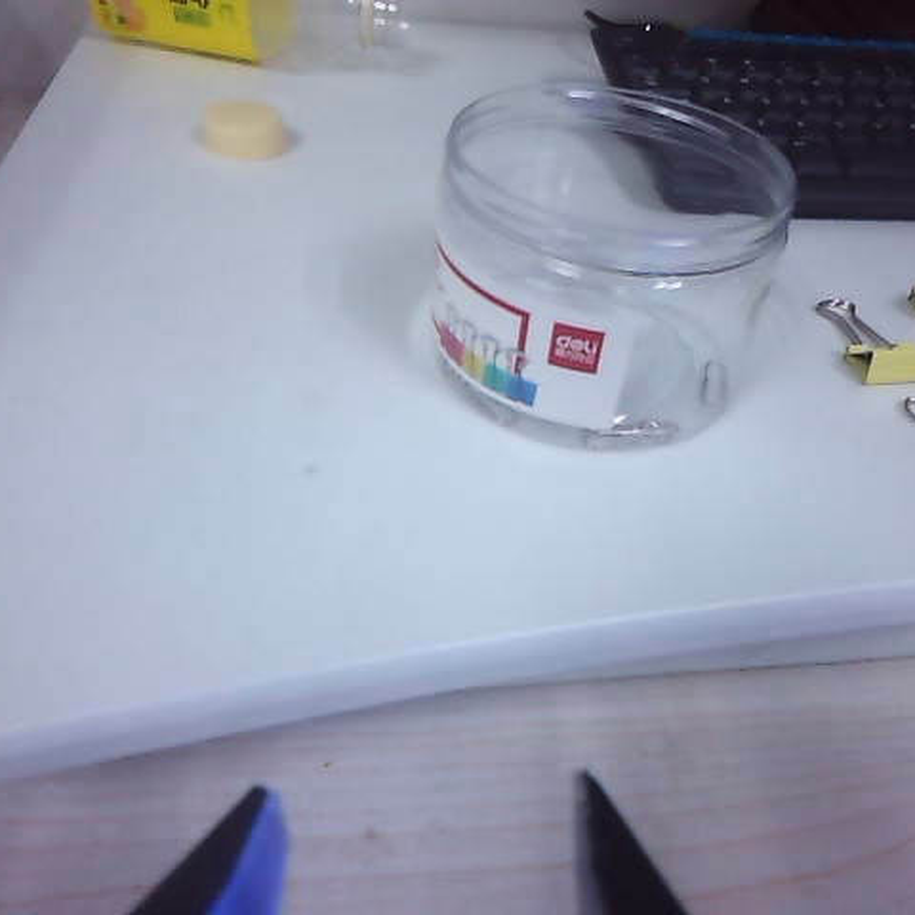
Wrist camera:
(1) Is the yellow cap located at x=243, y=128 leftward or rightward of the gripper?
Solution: left
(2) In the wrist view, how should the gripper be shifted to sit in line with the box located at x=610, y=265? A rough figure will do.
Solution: right: 3cm, then up: 2cm
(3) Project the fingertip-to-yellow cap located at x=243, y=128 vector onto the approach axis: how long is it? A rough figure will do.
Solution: 31cm
